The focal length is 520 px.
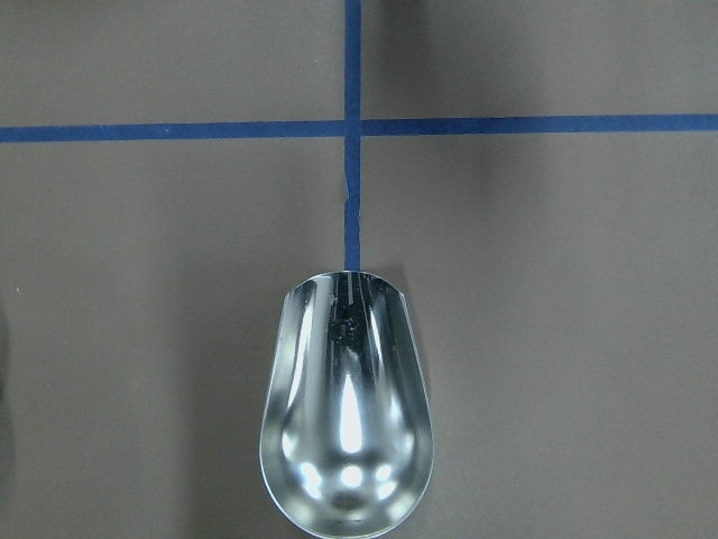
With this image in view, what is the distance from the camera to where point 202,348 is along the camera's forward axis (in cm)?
33.0

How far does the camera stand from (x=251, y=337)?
327mm

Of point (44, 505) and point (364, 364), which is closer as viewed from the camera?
point (364, 364)

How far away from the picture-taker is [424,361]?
0.320 metres

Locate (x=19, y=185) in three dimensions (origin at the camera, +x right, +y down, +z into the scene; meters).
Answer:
(-0.221, -0.053, 0.335)

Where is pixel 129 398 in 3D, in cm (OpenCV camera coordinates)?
(-14.8, 8.4, 33.3)

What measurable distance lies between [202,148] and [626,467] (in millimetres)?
327

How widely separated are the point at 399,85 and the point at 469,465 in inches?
9.34

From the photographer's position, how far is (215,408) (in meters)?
0.330

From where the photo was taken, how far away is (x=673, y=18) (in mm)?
305

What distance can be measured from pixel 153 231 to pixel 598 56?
293 millimetres

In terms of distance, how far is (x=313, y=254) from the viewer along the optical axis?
1.061 feet

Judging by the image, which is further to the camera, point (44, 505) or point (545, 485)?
point (44, 505)

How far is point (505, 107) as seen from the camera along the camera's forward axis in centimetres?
31.3

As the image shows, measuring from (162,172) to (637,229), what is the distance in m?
0.294

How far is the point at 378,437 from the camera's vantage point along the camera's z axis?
0.292 m

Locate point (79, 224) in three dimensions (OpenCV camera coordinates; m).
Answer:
(-0.181, -0.028, 0.333)

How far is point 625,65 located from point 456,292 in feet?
0.551

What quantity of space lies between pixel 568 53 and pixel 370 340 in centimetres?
20.8

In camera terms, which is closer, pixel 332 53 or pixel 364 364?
pixel 364 364

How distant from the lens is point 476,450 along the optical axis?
1.049 ft
